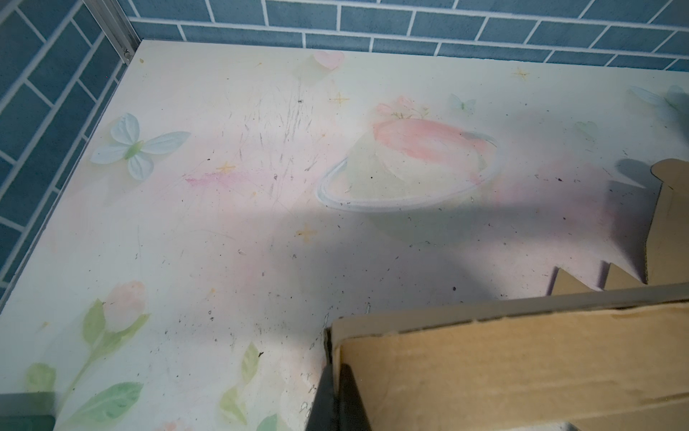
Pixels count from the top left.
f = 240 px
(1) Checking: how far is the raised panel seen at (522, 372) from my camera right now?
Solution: Estimated at 10.2 centimeters.
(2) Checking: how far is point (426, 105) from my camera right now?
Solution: Estimated at 38.4 centimeters.
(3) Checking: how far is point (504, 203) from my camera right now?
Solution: Estimated at 31.5 centimeters.
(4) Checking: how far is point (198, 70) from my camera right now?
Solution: Estimated at 39.2 centimeters.
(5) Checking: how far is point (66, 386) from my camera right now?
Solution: Estimated at 21.6 centimeters.
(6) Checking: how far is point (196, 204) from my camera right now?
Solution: Estimated at 29.4 centimeters.
